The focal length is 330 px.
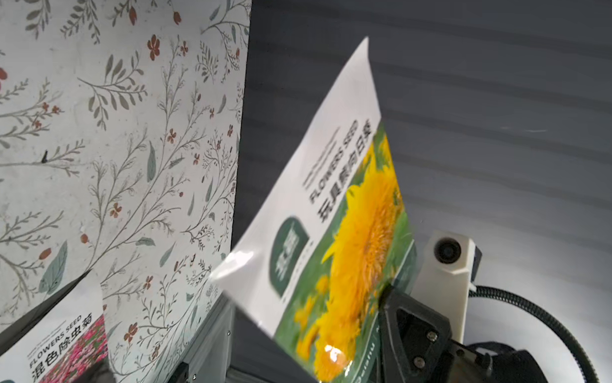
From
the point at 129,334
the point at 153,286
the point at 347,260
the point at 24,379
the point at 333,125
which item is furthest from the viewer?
the point at 153,286

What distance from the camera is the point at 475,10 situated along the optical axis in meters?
0.44

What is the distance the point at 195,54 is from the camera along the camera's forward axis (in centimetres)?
31.6

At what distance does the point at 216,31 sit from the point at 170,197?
0.564 ft

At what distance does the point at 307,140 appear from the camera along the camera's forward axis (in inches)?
4.62

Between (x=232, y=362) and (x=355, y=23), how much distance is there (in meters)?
0.70

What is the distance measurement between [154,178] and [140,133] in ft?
0.16

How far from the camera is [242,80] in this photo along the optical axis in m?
0.45

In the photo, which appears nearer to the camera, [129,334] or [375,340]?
[375,340]

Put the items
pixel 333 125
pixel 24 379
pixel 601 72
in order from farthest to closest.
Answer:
1. pixel 601 72
2. pixel 24 379
3. pixel 333 125

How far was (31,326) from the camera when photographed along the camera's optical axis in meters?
0.20

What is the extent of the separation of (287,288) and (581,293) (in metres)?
0.60

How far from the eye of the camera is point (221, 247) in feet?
1.72

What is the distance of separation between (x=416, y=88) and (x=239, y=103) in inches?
9.84

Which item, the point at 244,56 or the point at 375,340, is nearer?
the point at 375,340

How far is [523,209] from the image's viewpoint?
51.3 cm

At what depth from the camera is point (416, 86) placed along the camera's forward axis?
1.594 ft

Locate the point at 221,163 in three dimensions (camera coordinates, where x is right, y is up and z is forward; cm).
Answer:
(-11.7, 3.5, 44.7)

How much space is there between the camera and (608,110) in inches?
17.84

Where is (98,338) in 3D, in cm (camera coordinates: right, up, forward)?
(-17.2, -11.4, 26.2)

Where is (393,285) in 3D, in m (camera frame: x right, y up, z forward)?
(0.056, -0.057, 0.223)
